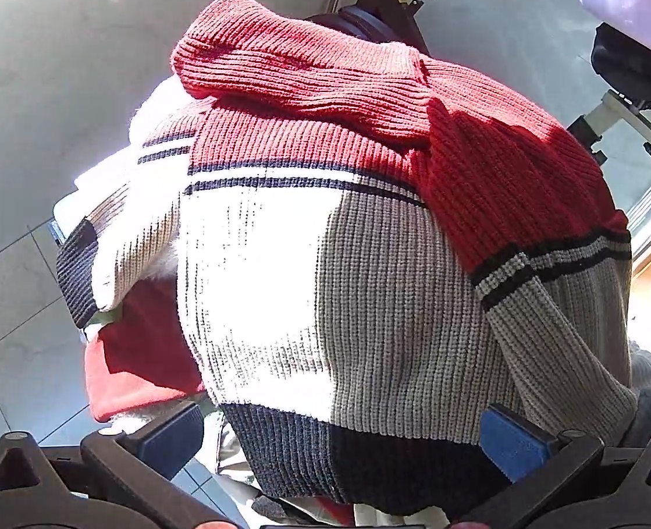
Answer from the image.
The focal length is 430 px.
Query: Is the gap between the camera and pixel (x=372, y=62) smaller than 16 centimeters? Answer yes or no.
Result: no
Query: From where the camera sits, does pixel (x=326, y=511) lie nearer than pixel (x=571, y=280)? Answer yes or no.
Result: no
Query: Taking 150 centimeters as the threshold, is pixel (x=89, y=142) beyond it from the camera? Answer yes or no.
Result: no
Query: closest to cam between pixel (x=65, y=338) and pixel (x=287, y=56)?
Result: pixel (x=287, y=56)
